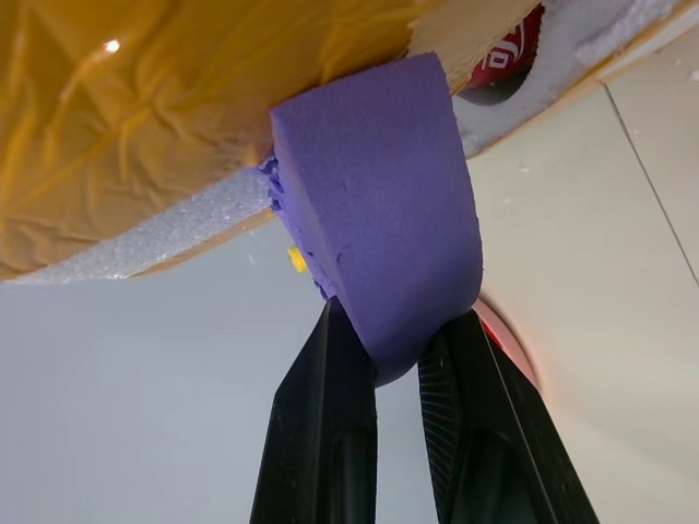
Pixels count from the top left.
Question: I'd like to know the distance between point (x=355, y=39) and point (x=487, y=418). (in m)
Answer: 0.054 meters

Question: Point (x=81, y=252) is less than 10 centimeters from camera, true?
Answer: yep

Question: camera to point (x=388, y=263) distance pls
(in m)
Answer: 0.064 meters

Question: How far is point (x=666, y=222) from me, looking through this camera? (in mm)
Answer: 229 millimeters

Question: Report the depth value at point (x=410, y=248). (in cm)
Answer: 6.4 centimeters

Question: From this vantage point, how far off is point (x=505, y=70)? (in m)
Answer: 0.143 meters

